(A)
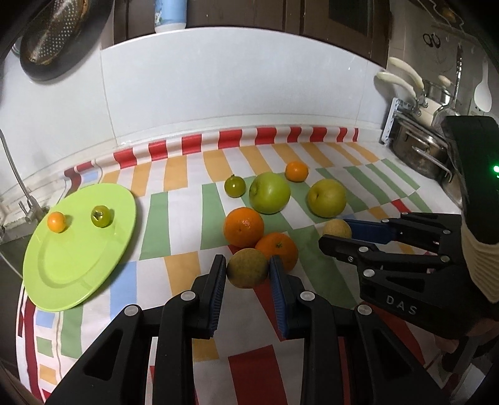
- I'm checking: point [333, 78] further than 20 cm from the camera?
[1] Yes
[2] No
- [1]
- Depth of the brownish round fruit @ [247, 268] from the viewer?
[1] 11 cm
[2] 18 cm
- [1]
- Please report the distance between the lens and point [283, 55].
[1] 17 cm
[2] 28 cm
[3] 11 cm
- [2]
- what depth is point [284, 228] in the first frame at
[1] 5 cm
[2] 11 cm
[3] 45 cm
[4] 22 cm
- [4]
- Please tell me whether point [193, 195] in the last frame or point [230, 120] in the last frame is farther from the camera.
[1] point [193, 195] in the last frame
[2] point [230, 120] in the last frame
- [2]
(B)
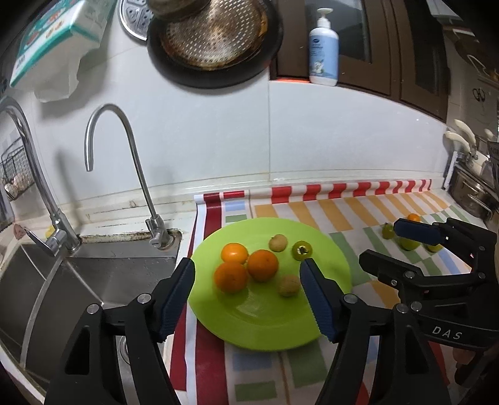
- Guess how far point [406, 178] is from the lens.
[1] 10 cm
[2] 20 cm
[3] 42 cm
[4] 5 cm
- [3]
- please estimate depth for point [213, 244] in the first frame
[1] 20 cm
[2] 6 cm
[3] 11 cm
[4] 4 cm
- [1]
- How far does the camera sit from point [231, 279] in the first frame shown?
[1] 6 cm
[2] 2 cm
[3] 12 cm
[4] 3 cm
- [3]
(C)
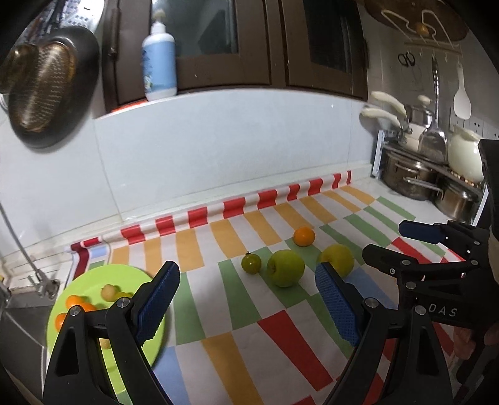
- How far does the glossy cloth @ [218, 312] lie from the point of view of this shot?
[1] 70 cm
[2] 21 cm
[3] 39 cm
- [2]
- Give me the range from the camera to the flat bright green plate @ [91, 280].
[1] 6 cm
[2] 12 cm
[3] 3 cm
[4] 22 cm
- [4]
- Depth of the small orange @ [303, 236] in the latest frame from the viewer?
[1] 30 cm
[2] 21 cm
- [1]
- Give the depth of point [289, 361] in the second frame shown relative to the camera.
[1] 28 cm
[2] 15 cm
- [2]
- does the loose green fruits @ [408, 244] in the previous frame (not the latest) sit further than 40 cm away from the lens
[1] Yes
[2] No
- [2]
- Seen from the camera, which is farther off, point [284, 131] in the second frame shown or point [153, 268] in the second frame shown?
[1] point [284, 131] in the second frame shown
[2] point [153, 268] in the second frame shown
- [1]
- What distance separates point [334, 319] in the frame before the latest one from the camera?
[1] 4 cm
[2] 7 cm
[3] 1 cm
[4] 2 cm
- [2]
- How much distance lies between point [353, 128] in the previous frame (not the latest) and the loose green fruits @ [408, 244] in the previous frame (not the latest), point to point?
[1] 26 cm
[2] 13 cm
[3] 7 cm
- [1]
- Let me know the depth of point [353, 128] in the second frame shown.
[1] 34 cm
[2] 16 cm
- [1]
